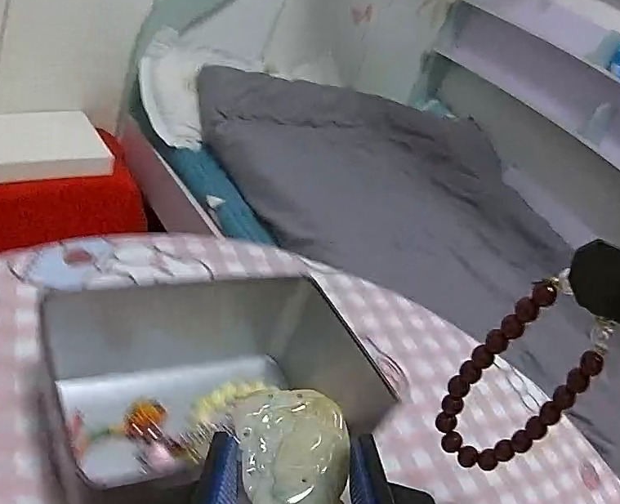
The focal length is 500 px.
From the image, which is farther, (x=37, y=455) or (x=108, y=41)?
(x=108, y=41)

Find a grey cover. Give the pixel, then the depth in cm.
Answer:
(421, 204), 116.2 cm

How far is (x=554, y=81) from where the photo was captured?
1.531m

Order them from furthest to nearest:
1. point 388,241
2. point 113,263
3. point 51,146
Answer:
point 51,146 > point 388,241 > point 113,263

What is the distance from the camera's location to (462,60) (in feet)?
5.806

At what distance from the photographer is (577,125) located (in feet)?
4.867

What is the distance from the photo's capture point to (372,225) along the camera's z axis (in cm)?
99.6

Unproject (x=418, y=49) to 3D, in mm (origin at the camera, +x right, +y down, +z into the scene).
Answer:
(418, -795, 1829)

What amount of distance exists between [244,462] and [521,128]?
184.2cm

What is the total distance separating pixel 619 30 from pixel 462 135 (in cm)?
70.0

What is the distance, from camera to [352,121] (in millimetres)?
1365

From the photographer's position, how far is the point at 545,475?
30.5 cm

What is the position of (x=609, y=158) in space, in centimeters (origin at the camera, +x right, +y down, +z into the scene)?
(92.3, -31.8, 135.9)

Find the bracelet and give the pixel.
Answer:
[503,384]

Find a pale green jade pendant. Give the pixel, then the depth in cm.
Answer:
[295,474], 11.1 cm

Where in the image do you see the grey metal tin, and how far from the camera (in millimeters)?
(176, 327), 247 millimeters

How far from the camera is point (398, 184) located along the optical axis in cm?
121.0

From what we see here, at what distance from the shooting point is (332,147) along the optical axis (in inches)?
48.72

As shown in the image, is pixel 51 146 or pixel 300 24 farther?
pixel 300 24

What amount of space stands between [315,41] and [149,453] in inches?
62.05

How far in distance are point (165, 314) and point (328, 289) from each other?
0.178 metres
